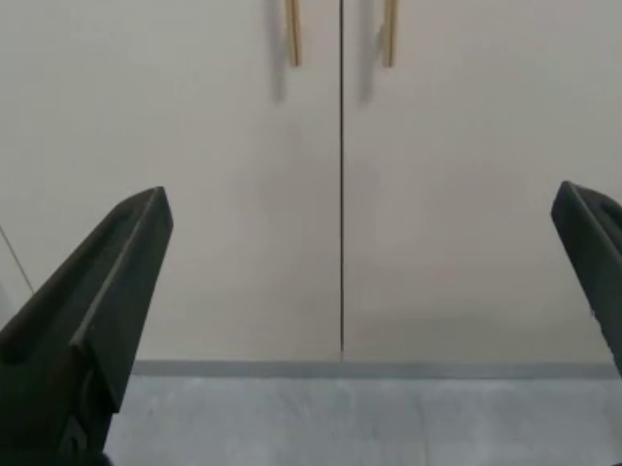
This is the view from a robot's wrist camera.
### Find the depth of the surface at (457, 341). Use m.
The surface at (457, 341) sits about 0.721 metres away.

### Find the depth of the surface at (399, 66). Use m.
The surface at (399, 66) sits about 0.477 metres away.

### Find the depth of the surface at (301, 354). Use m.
The surface at (301, 354) sits about 0.749 metres away.

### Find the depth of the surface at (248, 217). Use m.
The surface at (248, 217) sits about 0.597 metres away.

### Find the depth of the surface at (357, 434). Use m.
The surface at (357, 434) sits about 0.781 metres away.

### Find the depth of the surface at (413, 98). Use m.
The surface at (413, 98) sits about 0.497 metres away.

